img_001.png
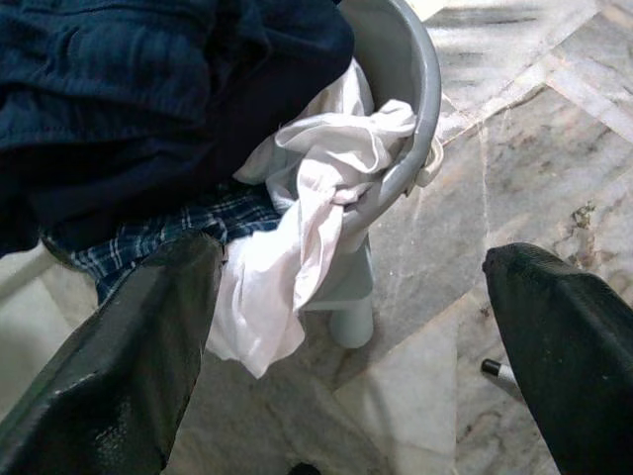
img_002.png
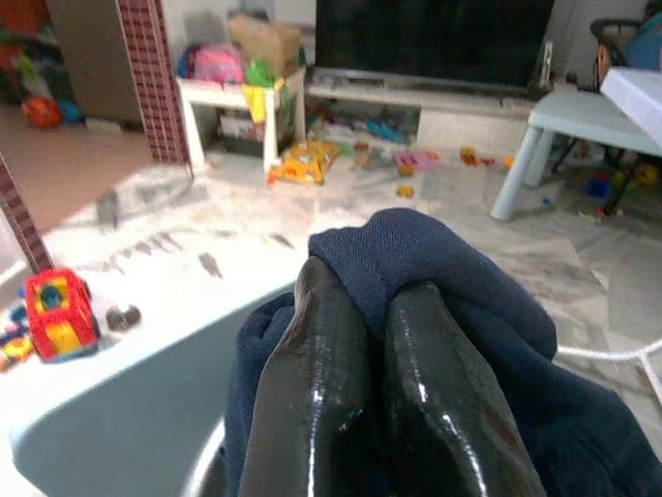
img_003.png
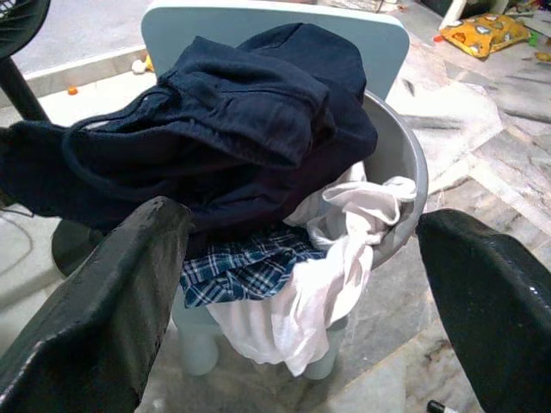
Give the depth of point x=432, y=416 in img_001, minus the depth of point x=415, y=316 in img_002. 26.0 inches
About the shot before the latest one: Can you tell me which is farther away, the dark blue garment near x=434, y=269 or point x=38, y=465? point x=38, y=465
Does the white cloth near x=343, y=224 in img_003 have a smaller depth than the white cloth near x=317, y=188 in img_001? no
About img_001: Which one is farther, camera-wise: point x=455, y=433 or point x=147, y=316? point x=455, y=433
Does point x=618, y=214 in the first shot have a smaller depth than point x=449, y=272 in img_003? no
